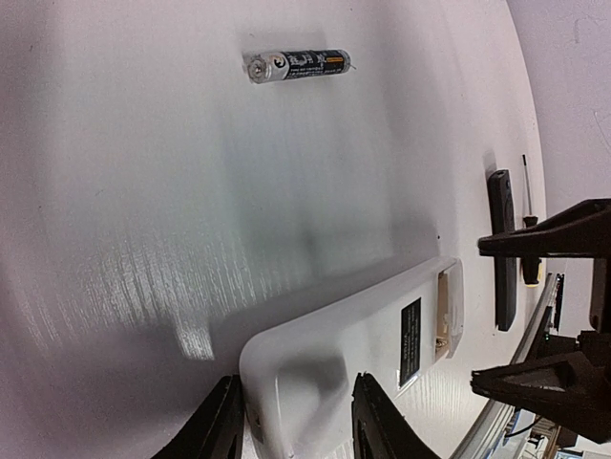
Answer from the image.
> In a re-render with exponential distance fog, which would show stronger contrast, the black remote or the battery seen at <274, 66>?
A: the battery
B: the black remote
A
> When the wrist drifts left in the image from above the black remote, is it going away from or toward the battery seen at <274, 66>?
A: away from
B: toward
B
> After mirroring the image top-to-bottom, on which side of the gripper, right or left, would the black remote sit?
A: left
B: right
B
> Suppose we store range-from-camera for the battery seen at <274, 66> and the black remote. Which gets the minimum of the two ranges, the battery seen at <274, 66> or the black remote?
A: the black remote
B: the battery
B
